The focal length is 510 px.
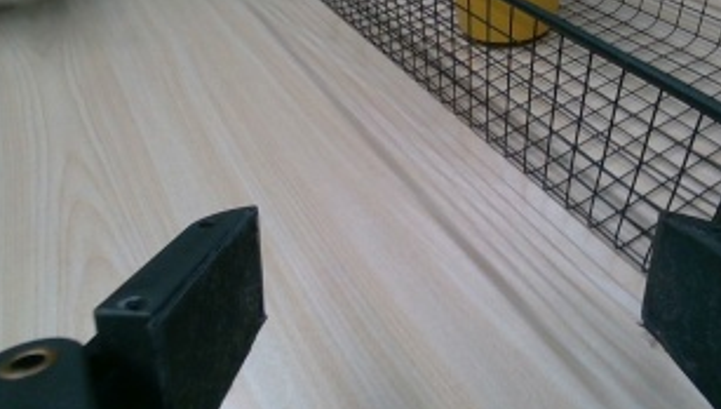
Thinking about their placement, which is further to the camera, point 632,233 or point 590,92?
point 590,92

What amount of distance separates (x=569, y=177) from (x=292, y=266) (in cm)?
12.2

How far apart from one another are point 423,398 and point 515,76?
185mm

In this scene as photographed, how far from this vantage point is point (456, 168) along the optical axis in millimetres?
233

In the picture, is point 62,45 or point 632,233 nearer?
point 632,233

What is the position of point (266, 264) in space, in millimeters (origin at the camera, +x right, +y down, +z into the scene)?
(-38, 25, 214)

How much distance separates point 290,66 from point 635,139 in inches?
7.89

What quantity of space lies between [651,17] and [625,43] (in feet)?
0.116

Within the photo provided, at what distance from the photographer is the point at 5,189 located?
0.903 feet

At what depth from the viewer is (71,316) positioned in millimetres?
211

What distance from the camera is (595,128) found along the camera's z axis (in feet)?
0.767

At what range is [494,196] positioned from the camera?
0.217 meters

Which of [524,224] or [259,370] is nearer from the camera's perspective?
[259,370]

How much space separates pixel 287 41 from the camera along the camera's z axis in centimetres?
34.1

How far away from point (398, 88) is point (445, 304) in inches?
5.57

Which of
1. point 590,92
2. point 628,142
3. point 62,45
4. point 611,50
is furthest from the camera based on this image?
point 62,45

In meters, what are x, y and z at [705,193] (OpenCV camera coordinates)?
(0.142, -0.004, 0.197)

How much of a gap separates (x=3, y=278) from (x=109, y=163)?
0.074 metres

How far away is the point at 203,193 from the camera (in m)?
0.249

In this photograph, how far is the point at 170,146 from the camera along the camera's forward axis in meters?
0.279

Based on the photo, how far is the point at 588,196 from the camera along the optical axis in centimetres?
20.8

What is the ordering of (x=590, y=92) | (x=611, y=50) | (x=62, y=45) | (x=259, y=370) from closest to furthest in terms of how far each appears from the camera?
(x=611, y=50) → (x=259, y=370) → (x=590, y=92) → (x=62, y=45)

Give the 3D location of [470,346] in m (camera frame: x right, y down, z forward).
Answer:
(0.038, 0.049, 0.173)
